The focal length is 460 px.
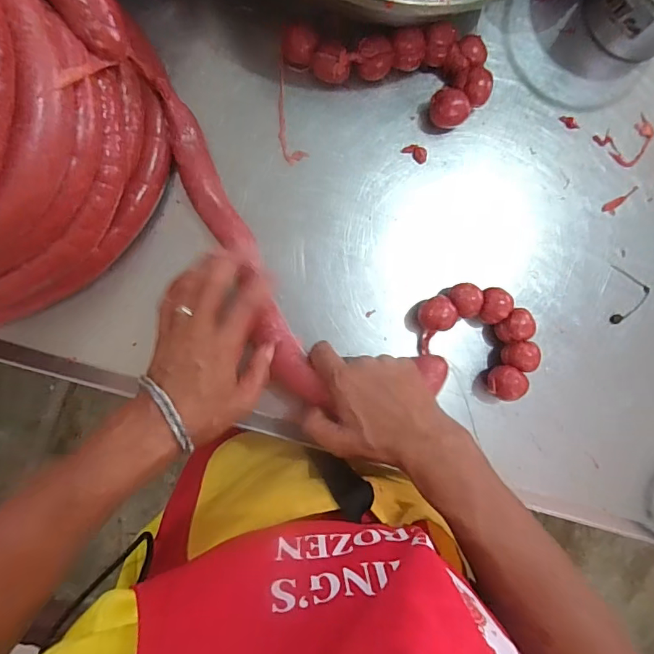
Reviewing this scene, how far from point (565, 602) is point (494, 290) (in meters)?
0.258

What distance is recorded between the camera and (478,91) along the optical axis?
0.439m

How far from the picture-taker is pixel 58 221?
0.338 m

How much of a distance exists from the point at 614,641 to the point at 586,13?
567 millimetres

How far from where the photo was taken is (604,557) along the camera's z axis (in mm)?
1360

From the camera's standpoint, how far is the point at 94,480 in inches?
12.31

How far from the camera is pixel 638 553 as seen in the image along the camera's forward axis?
139.5 centimetres

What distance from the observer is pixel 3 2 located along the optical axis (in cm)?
26.9

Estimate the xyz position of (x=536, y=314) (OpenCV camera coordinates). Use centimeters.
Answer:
(21.9, -1.3, 47.9)

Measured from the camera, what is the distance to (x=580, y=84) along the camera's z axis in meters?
0.480

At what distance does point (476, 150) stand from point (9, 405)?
46.55 inches

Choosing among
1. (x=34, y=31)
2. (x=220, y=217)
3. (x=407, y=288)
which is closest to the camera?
(x=34, y=31)

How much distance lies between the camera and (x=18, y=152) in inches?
11.23

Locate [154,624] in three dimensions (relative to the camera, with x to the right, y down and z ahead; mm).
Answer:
(-80, 138, 218)

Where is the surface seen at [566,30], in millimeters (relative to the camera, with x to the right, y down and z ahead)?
(254, -314, 480)

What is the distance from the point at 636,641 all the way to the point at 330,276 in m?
1.654

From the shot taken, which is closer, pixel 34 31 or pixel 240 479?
pixel 34 31

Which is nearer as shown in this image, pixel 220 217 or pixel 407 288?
pixel 220 217

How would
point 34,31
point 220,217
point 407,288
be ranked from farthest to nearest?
point 407,288, point 220,217, point 34,31

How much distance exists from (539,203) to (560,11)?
0.671 ft

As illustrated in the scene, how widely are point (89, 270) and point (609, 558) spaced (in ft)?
5.223

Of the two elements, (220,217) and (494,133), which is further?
(494,133)

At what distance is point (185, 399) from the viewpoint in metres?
0.341
